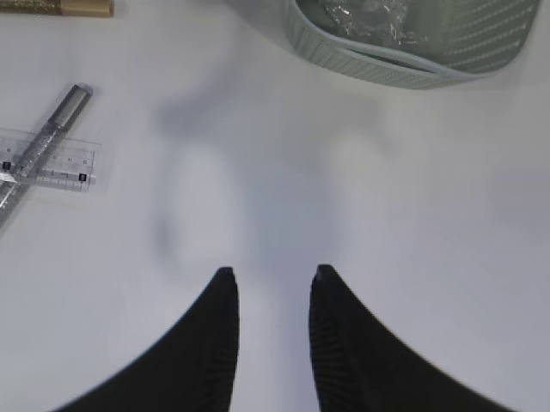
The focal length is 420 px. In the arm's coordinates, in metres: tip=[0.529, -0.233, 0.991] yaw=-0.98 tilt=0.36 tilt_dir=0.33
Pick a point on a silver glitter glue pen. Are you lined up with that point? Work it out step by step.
Silver glitter glue pen: at (33, 159)
Spot straight below the gripper: (242, 204)
Gap right in the picture: about -0.144 m
Gap up in the picture: about 0.034 m
Picture right, in the arm's axes = (cos(yaw), sin(yaw)) = (cos(-0.98), sin(-0.98)) = (0.557, -0.830)
Picture up, in the arm's axes = (-sin(yaw), cos(yaw)) = (0.830, 0.557)
Move = gap right * picture right + gap up * picture up = -0.144 * (0.557, -0.830) + 0.034 * (0.830, 0.557) = (-0.052, 0.138) m
Goal = tip + move = (0.529, -0.233) + (-0.052, 0.138) = (0.477, -0.095) m
Distance to move = sqrt((-0.052)^2 + 0.138^2) = 0.147 m
Lined up (within 0.02 m)? 0.147 >= 0.02, so no
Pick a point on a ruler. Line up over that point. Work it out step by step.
Ruler: at (70, 169)
Spot straight below the gripper: (242, 204)
Gap right in the picture: about -0.121 m
Gap up in the picture: about 0.026 m
Picture right, in the arm's axes = (cos(yaw), sin(yaw)) = (cos(-0.98), sin(-0.98)) = (0.557, -0.830)
Picture up, in the arm's axes = (-sin(yaw), cos(yaw)) = (0.830, 0.557)
Move = gap right * picture right + gap up * picture up = -0.121 * (0.557, -0.830) + 0.026 * (0.830, 0.557) = (-0.046, 0.115) m
Goal = tip + move = (0.529, -0.233) + (-0.046, 0.115) = (0.483, -0.118) m
Distance to move = sqrt((-0.046)^2 + 0.115^2) = 0.124 m
Lined up to begin with (within 0.02 m)? 0.124 >= 0.02, so no
